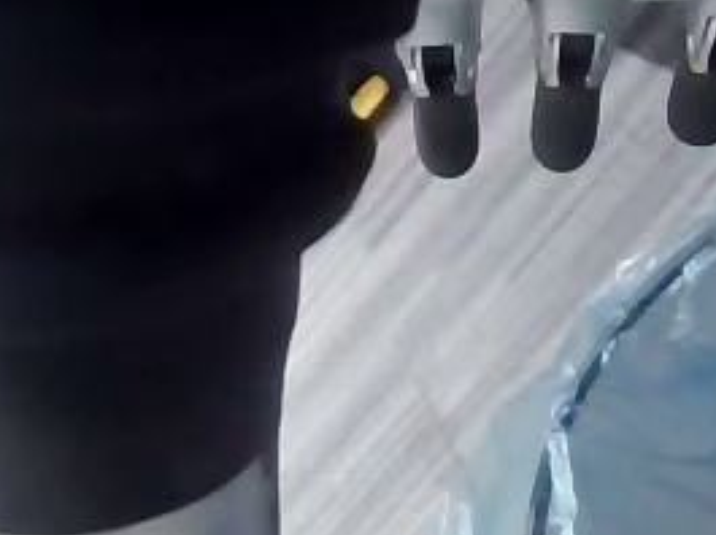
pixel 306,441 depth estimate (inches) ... 37.2
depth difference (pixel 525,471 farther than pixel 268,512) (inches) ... 8.8
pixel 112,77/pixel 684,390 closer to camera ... pixel 112,77
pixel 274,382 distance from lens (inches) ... 2.7
